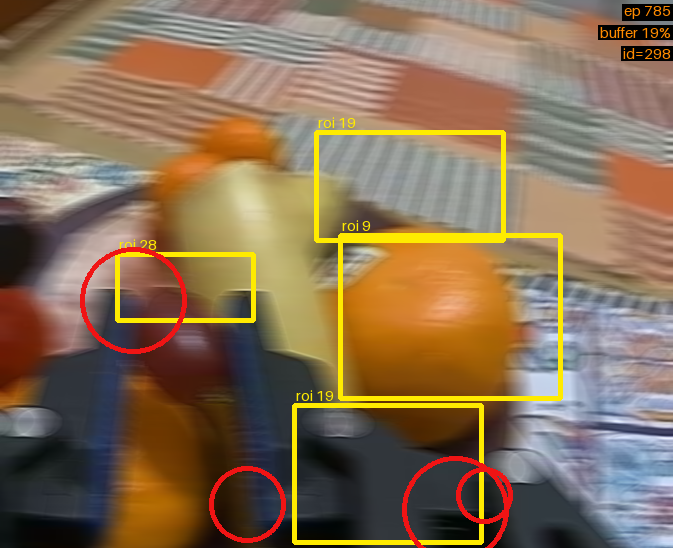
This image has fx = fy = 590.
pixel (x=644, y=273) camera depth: 554 millimeters
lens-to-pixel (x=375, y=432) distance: 84 millimeters
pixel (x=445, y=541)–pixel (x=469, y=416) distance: 87 millimeters
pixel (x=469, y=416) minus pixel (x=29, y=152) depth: -127 millimeters
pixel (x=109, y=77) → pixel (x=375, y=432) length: 754 millimeters
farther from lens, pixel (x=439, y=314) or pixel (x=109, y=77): pixel (x=109, y=77)
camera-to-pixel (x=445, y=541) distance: 79 millimeters
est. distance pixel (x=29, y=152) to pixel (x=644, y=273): 566 millimeters
